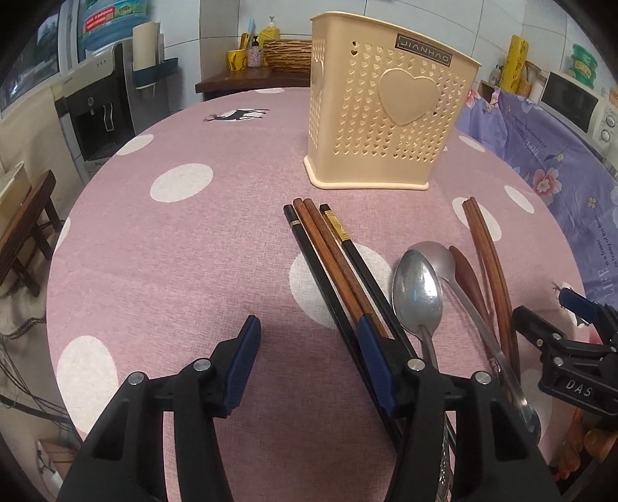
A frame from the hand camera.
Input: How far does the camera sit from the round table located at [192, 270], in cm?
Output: 14.7
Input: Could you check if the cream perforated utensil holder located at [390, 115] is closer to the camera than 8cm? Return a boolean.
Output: False
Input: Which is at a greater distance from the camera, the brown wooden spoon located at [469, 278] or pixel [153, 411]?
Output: brown wooden spoon located at [469, 278]
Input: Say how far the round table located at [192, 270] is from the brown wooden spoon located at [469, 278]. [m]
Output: 0.198
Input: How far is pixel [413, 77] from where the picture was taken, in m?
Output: 0.128
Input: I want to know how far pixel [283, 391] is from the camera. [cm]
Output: 10.7
